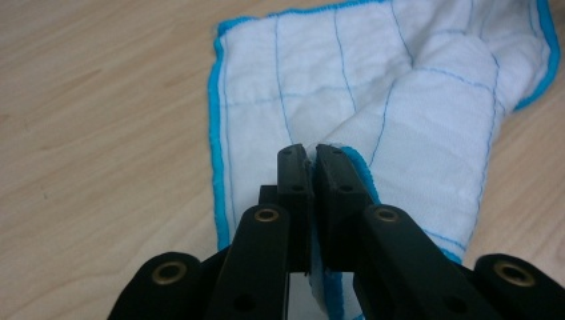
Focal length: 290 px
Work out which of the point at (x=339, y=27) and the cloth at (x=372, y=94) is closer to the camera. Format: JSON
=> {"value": "cloth at (x=372, y=94)"}
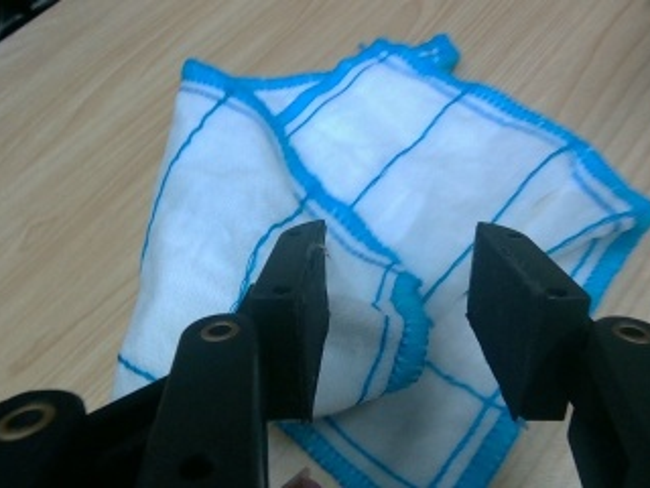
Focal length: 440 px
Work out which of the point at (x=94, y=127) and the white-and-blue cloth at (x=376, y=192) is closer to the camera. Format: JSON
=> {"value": "white-and-blue cloth at (x=376, y=192)"}
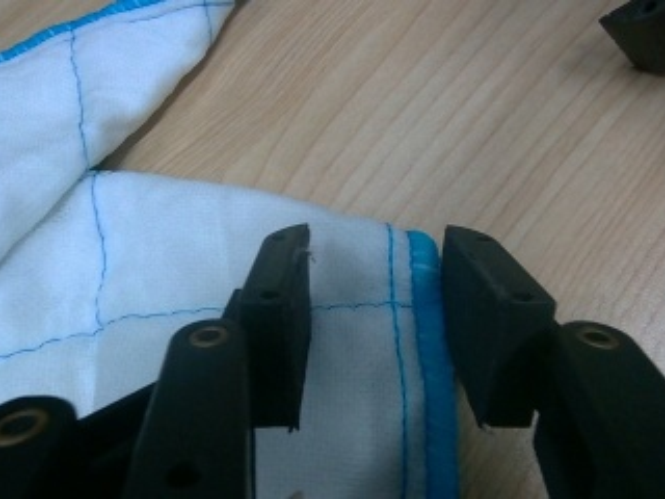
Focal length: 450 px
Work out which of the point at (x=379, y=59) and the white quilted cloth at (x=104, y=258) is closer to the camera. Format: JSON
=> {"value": "white quilted cloth at (x=104, y=258)"}
